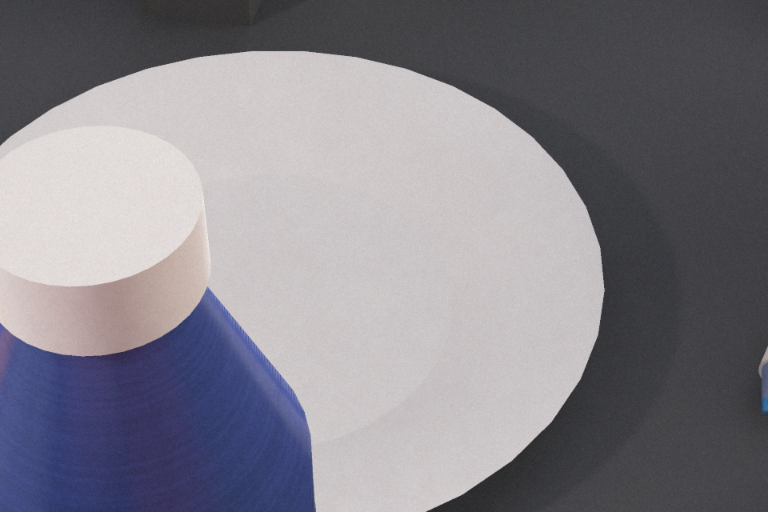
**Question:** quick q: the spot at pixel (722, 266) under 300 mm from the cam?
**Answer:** no

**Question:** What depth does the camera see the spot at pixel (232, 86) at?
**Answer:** Roughly 500 mm.

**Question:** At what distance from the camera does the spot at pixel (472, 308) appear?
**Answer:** 451 mm or so.

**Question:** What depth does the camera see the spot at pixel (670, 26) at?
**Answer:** Somewhere near 538 mm.

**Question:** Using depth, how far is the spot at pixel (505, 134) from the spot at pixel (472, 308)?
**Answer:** I'd say 55 mm.

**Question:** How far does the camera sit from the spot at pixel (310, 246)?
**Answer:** Depth: 470 mm.

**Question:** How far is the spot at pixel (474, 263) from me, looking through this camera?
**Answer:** Somewhere near 461 mm.

